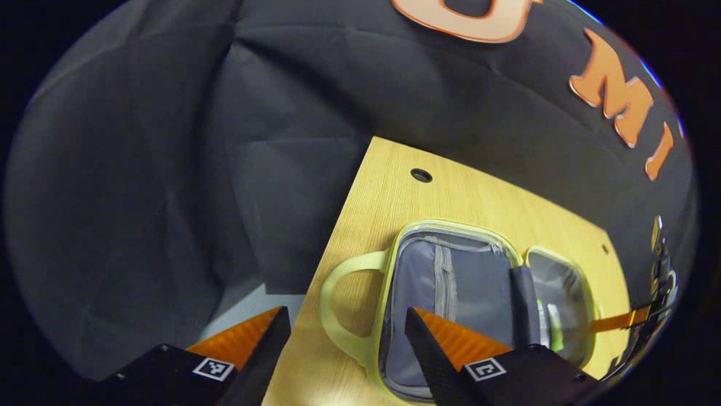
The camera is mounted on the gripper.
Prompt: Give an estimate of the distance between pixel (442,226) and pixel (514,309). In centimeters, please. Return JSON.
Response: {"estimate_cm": 19.3}

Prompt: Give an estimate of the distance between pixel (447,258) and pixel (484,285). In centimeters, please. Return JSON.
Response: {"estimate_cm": 7.9}

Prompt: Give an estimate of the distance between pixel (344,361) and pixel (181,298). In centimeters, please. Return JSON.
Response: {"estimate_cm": 70.2}

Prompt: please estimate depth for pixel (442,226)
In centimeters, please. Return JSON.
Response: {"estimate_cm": 34.6}

